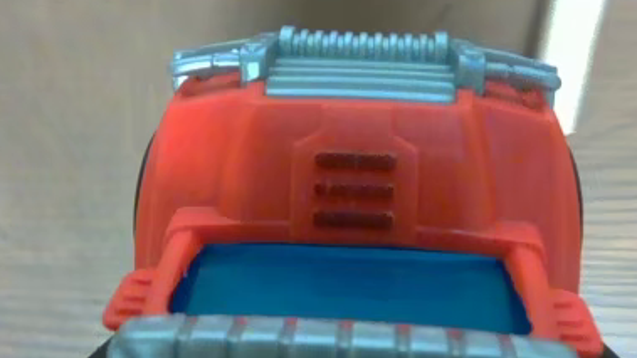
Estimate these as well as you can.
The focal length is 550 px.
I want to know how far the surface at (412, 293) is from the camera.

about 6.1 centimetres

I want to know how far the surface at (54, 46) is from the camera.

about 20.5 centimetres

I want to know how far the surface at (41, 336) is from the camera.

about 21.8 centimetres

I want to know how far the surface at (44, 263) is from the camera.

about 21.5 centimetres

